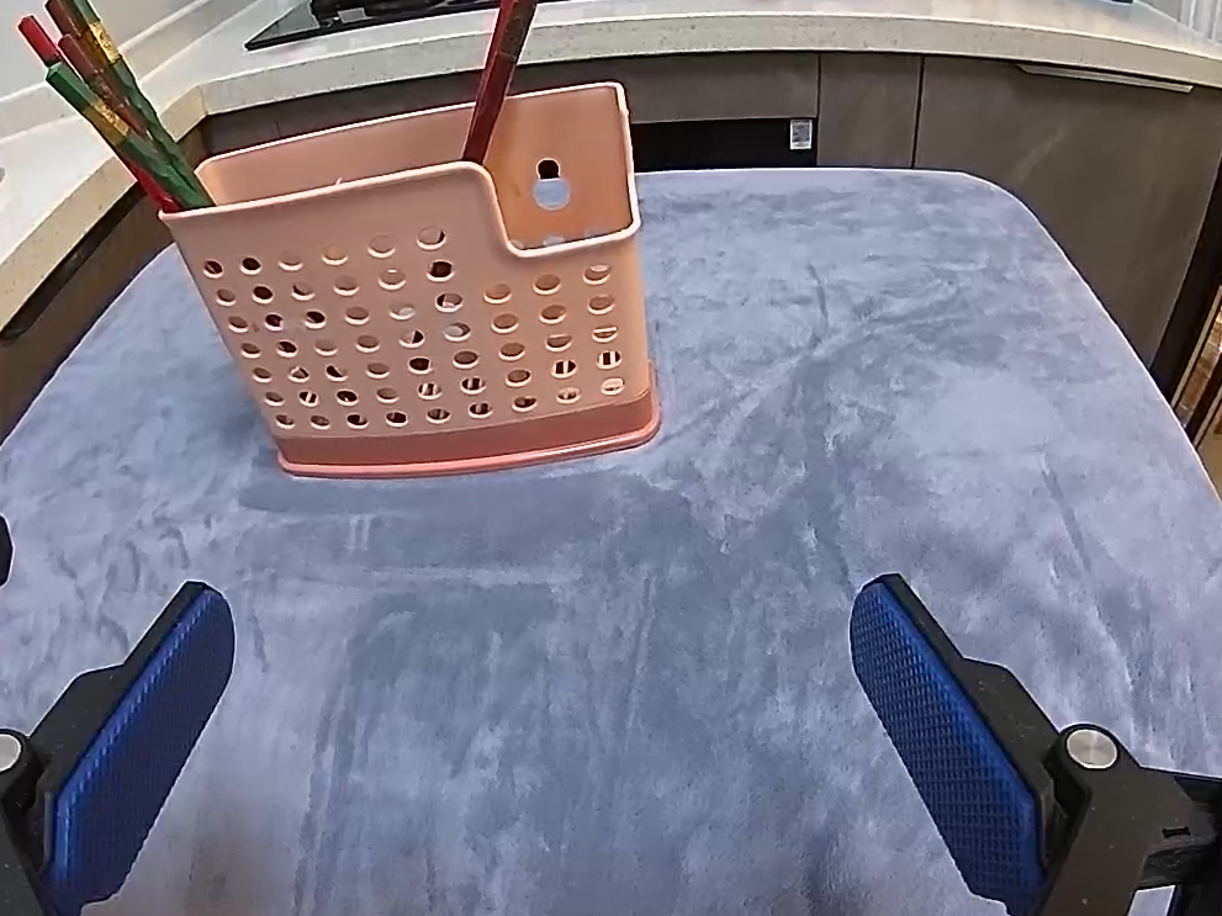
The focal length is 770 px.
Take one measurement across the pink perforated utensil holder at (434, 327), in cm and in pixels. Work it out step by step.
Physical size ≈ 15.8 cm
Edge pixels: (388, 119), (441, 472)
Size in pixels = √((441 - 388)² + (472 - 119)²) = 357 px
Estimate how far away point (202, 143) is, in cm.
78.0
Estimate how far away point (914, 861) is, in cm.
18.1
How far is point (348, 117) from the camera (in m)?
0.777
